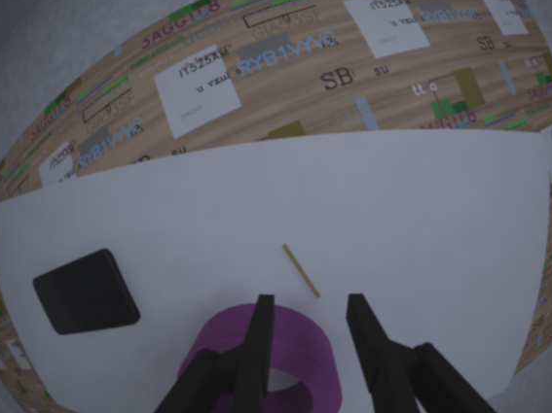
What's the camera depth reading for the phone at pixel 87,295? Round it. 19 centimetres.
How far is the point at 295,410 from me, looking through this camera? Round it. 16 centimetres.
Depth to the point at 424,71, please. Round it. 16 centimetres.
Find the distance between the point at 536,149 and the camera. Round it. 15 centimetres.
